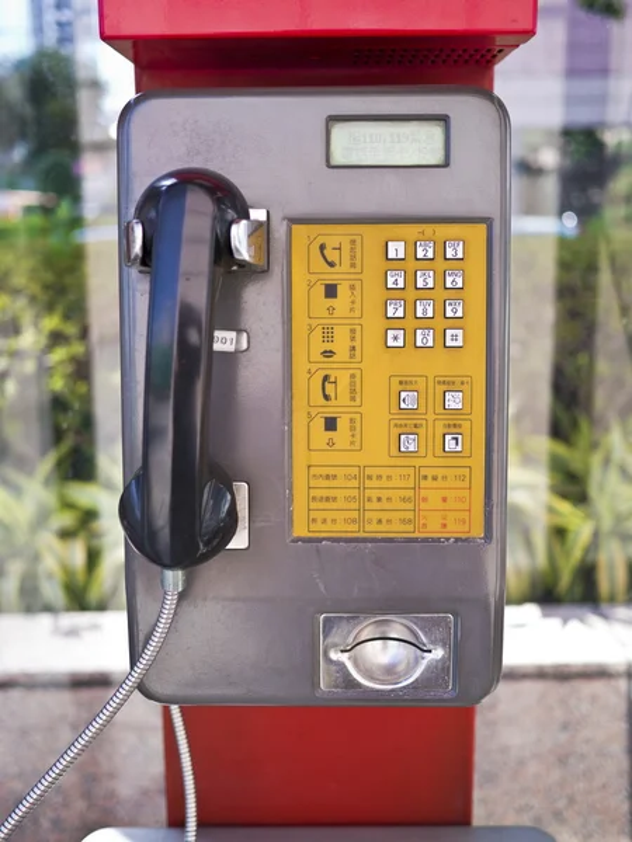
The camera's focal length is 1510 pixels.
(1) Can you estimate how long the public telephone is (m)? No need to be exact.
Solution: 0.34
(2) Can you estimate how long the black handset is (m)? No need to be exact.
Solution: 0.22
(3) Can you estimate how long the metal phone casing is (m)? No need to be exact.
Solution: 0.35
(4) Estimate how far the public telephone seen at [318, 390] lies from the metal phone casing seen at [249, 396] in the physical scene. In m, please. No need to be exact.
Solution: 0.04
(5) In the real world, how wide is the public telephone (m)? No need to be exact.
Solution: 0.21
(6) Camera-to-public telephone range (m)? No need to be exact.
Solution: 0.85
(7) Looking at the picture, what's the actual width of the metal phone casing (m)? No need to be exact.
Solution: 0.22
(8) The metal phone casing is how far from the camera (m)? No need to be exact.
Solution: 0.85
